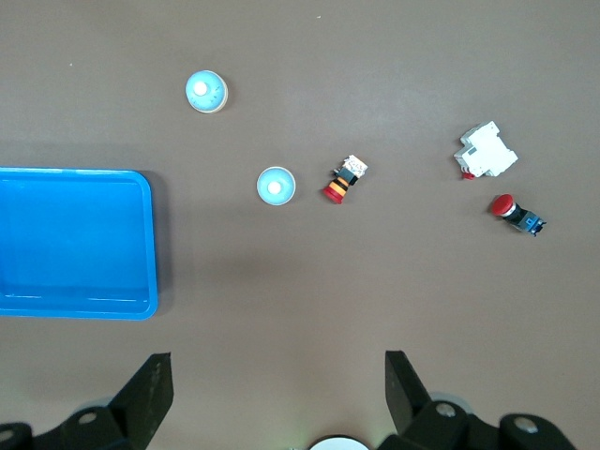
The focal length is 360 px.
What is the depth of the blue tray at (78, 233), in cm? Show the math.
Physical span: about 26.1 cm
Opposite edges: (78, 170), (78, 317)
Span in pixels = 317 - 170 = 147 px
Distance from the camera = focal length * physical span / span in pixels = 360 * 26.1 / 147 = 63.9 cm
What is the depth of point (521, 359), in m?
0.658
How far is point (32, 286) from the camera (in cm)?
66.1
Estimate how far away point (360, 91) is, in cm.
57.7
